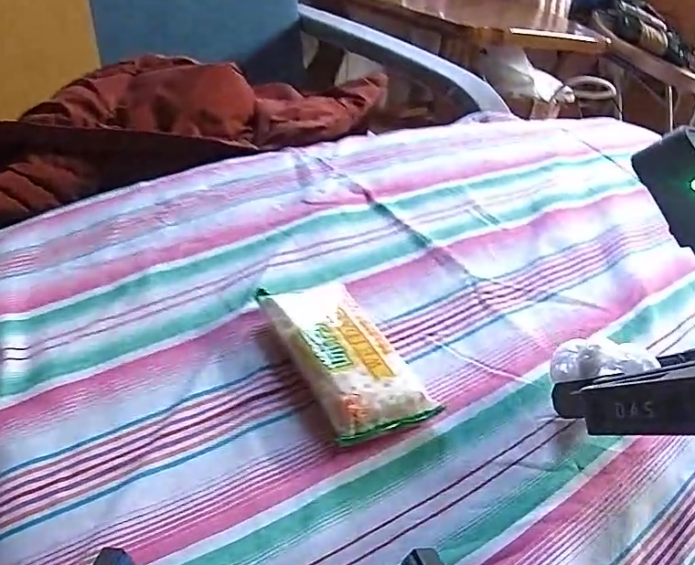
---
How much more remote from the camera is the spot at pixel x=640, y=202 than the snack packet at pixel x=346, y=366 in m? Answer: Around 0.254m deeper.
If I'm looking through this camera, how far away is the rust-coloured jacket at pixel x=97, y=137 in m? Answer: That's 0.486m.
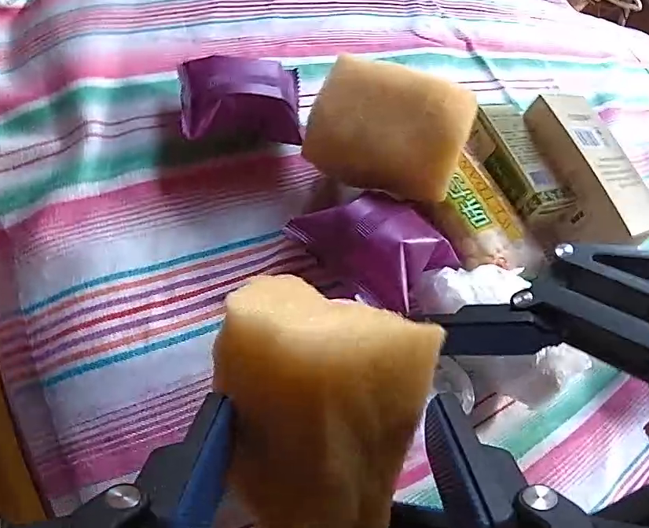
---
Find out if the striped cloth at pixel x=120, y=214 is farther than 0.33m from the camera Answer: No
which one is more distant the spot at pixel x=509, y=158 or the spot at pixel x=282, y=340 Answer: That's the spot at pixel x=509, y=158.
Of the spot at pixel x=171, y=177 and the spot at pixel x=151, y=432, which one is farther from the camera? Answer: My answer is the spot at pixel x=171, y=177.
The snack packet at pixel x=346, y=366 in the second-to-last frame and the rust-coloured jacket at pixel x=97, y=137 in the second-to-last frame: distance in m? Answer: approx 0.365m
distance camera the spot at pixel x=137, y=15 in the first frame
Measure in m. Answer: Looks like 0.824m.
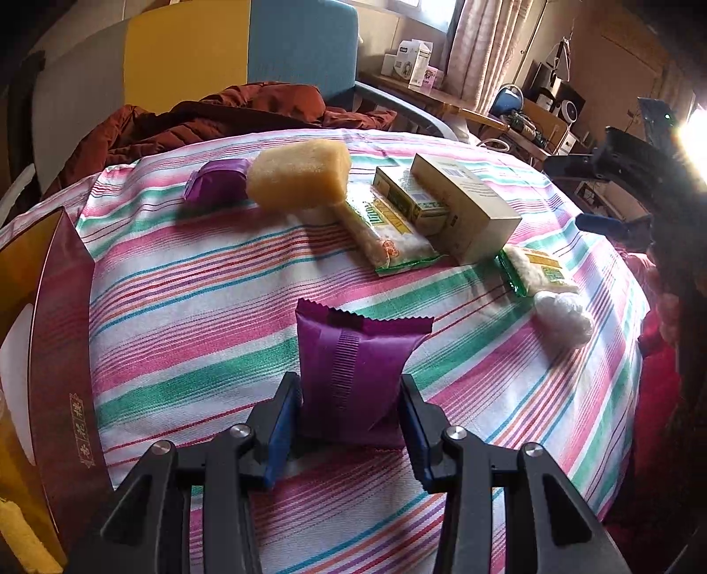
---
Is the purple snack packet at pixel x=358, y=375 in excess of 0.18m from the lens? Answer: No
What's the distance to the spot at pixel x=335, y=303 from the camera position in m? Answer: Maybe 0.159m.
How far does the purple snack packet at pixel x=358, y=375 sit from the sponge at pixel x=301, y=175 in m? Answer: About 0.129m.
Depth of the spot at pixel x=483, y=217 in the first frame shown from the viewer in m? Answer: It's about 0.441m away.
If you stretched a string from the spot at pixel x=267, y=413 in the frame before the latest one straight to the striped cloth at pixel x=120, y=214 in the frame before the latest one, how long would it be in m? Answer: Roughly 0.126m in a straight line.
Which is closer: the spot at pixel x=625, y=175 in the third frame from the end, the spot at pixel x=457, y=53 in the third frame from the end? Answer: The nearer one is the spot at pixel x=625, y=175 in the third frame from the end.
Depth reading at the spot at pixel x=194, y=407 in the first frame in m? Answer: Around 0.262m.
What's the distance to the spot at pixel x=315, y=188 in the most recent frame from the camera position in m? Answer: 0.162m from the camera.
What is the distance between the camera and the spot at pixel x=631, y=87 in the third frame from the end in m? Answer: Maybe 1.848m.
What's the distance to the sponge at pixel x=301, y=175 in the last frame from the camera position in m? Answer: The sponge at pixel x=301, y=175 in the last frame sits about 0.157m away.
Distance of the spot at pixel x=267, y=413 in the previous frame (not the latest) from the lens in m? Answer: The depth is 0.102m.
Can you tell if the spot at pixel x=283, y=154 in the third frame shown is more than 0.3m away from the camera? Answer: No
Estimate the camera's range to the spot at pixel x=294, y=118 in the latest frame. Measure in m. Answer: Maybe 0.353m.
